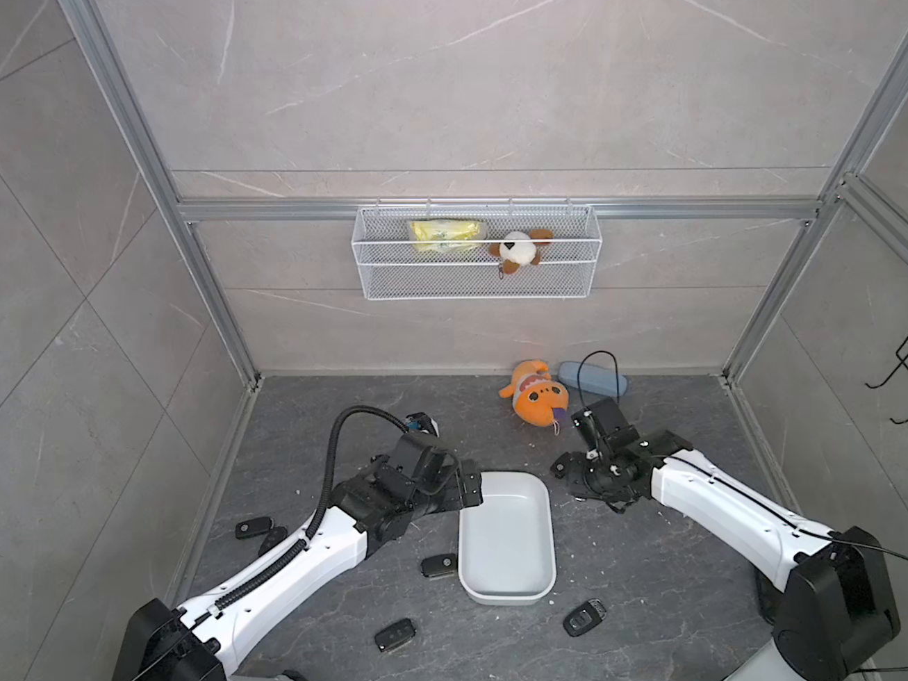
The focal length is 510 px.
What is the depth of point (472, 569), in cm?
91.6
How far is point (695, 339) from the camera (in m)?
1.203
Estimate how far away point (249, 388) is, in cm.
126.9
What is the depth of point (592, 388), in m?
1.185
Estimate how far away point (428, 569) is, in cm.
91.7
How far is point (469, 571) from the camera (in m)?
0.915
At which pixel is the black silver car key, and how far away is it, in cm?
(578, 621), 84.5 cm
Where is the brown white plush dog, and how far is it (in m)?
(511, 258), 0.874 m
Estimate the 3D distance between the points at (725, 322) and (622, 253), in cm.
33.2
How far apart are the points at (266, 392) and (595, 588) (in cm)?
85.6
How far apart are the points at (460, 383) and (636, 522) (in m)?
0.500
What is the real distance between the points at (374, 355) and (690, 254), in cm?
73.4
